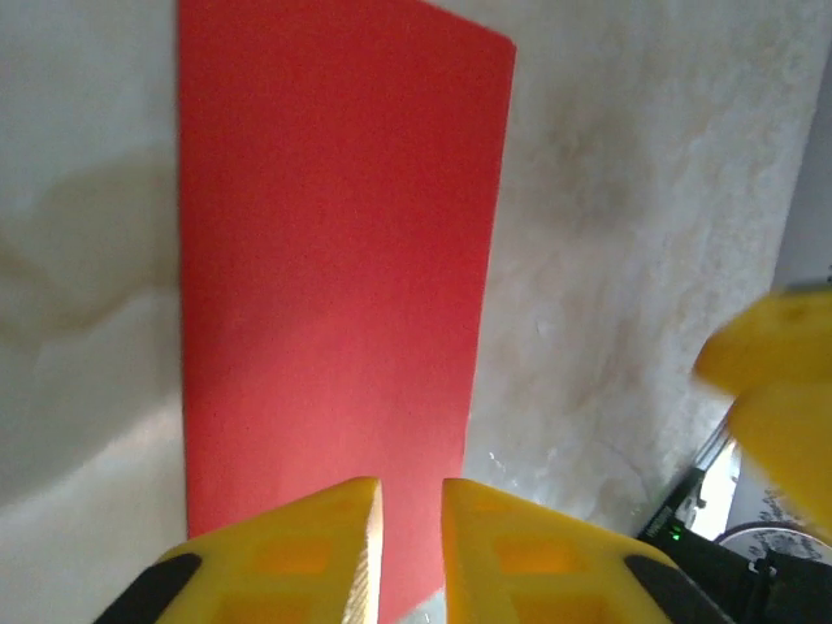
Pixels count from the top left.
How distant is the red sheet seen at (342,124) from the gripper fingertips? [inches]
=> I estimate 3.2 inches.
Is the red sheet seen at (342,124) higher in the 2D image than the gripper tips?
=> Yes.
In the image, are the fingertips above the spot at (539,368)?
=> No.
